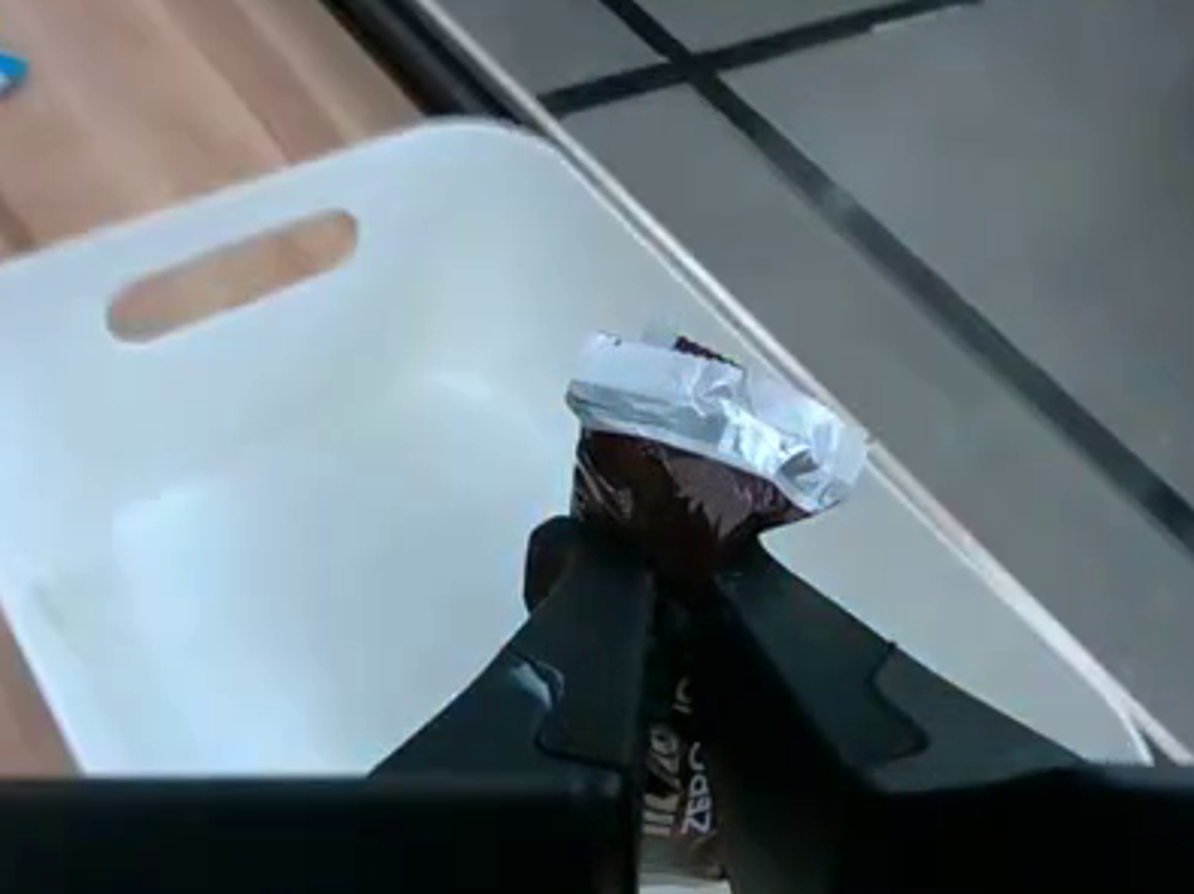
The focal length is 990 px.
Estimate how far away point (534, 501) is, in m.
0.256
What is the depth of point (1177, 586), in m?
1.385
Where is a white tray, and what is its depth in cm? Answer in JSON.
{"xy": [243, 492], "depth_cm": 24.4}
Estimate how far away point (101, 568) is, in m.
0.225
